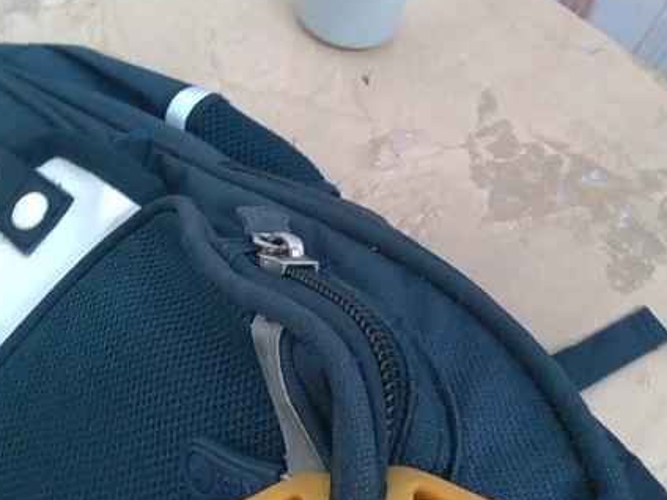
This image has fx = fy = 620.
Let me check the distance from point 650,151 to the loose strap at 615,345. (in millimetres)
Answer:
approx 173 mm
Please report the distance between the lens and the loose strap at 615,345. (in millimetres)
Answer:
Estimated at 338 mm.
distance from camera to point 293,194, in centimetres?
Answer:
Estimated at 15.2 cm.
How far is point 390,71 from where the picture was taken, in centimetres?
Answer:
43.6 cm.
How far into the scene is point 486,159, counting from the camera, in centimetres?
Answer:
Looks like 40.3 cm.
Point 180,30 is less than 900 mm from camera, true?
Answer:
Yep
